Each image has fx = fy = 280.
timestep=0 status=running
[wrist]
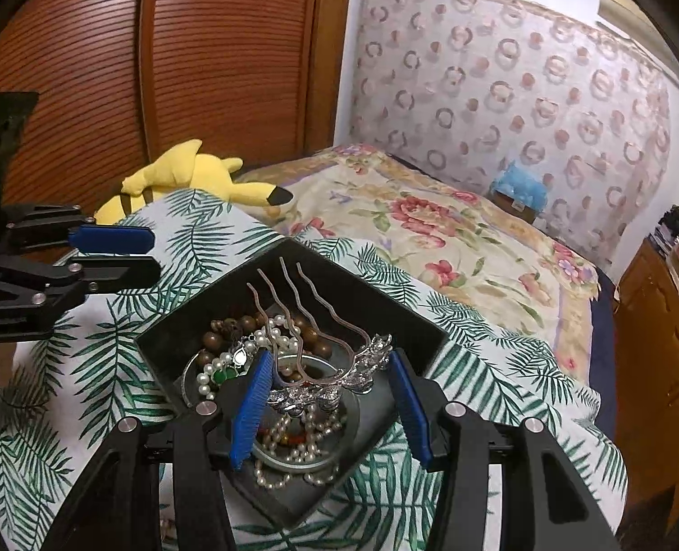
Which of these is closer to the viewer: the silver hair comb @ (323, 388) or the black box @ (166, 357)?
silver hair comb
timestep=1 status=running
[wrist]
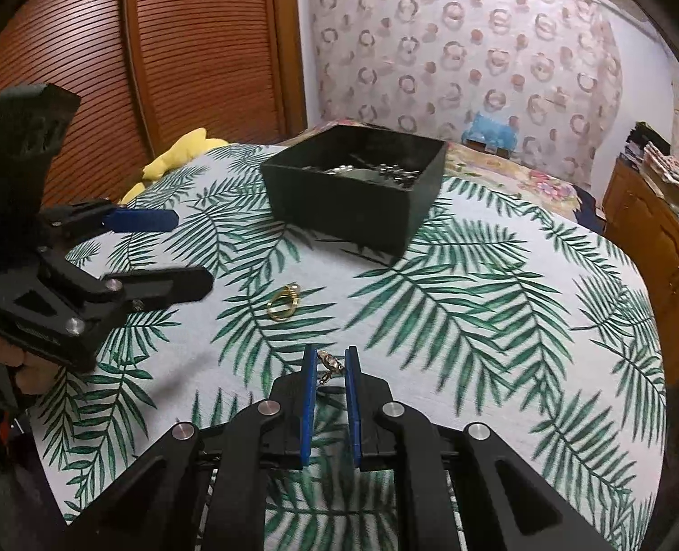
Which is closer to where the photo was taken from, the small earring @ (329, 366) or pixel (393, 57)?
small earring @ (329, 366)
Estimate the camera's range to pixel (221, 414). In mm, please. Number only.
127
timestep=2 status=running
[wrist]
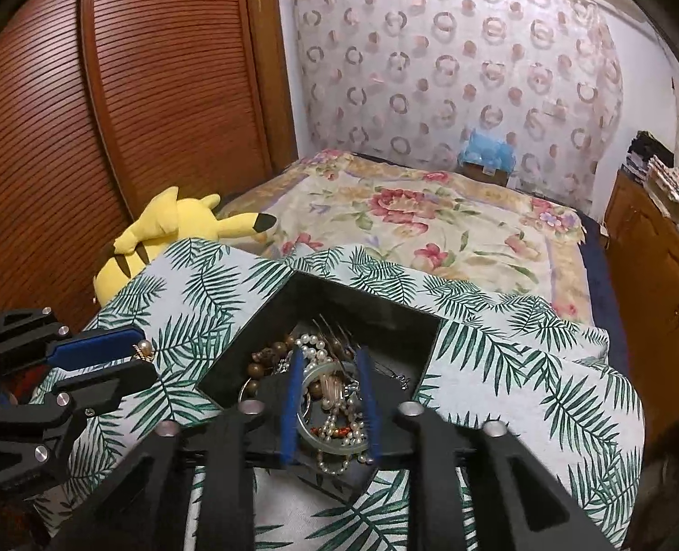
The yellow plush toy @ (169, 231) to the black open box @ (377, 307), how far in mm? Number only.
583
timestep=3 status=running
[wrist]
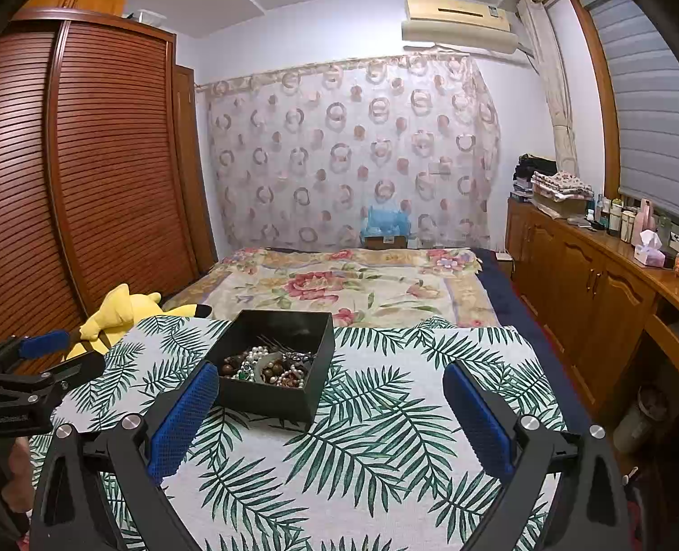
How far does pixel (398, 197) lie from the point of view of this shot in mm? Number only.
2020
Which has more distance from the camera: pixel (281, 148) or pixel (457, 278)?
pixel (281, 148)
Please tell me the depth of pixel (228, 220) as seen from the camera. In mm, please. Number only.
2275
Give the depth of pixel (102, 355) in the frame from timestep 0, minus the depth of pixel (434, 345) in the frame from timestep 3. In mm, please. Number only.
-187
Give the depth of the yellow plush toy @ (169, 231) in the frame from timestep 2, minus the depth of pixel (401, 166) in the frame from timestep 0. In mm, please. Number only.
-667
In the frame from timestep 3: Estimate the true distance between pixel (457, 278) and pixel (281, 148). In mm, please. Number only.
1609
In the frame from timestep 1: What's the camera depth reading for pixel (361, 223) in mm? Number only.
200
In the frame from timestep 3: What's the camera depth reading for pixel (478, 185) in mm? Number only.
1825
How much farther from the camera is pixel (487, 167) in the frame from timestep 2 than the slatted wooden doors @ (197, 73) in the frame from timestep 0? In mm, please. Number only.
818
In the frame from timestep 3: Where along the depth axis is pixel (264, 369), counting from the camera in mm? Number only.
312
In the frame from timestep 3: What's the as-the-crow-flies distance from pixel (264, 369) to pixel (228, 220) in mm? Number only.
2234
